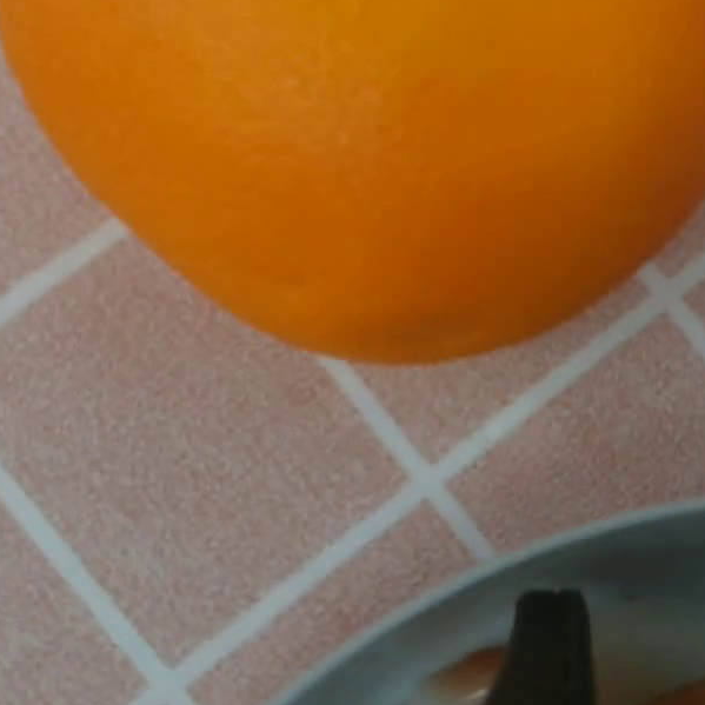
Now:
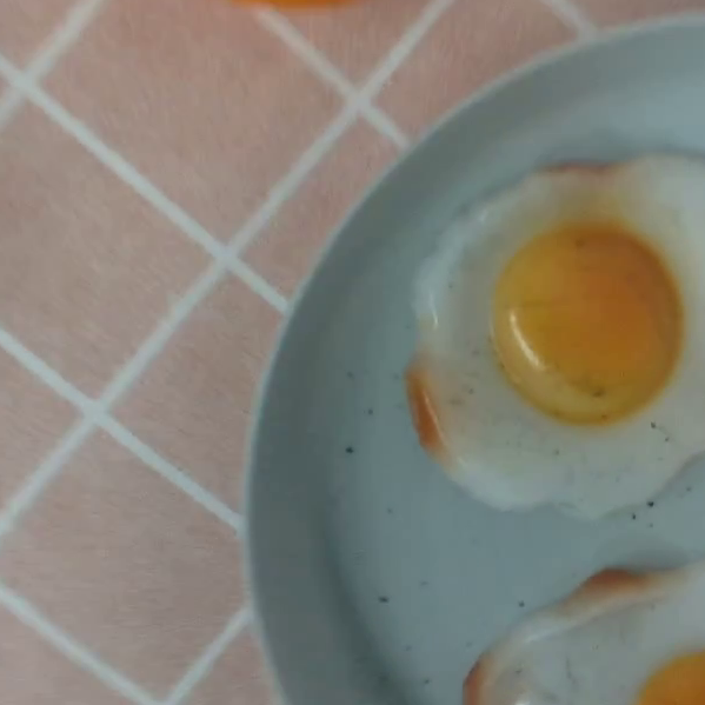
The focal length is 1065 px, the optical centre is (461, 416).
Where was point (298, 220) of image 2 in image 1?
[296, 648]
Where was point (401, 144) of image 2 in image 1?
[480, 552]
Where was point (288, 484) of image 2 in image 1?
out of view
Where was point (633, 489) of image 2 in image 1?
out of view
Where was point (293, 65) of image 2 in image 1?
[339, 412]
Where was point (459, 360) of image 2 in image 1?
out of view
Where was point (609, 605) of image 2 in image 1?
out of view
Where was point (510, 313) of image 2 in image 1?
out of view
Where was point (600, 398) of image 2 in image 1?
out of view
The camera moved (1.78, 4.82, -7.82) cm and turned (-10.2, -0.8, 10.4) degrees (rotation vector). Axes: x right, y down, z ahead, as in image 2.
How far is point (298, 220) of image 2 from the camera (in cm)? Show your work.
Same point in image 1: (296, 648)
Lens distortion: small
With the camera's turn undone = (296, 648) rotated by (10.2, 0.8, -10.4) degrees = (341, 479)
Parallax in y = 479 − 220 = 259 px
Pixels from centre = 479 − 416 = 63 px
Depth = (focal length × move down − pixels from centre × move ahead) ÷ parallax = (1065 × 4.82 − 63 × (-7.82)) ÷ 259 = (5133.3 − (-492.66)) ÷ 259 = 5625.96 ÷ 259 = 21.7 cm
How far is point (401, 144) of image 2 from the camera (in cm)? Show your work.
Same point in image 1: (480, 552)
Lens distortion: small
With the camera's turn undone = (480, 552) rotated by (10.2, 0.8, -10.4) degrees = (502, 356)
Parallax in y = 356 − 144 = 212 px
Pixels from centre = 356 − 416 = -60 px
Depth = (focal length × move down − pixels from centre × move ahead) ÷ parallax = (1065 × 4.82 − (-60) × (-7.82)) ÷ 212 = (5133.3 − 469.2) ÷ 212 = 4664.1 ÷ 212 = 22.0 cm
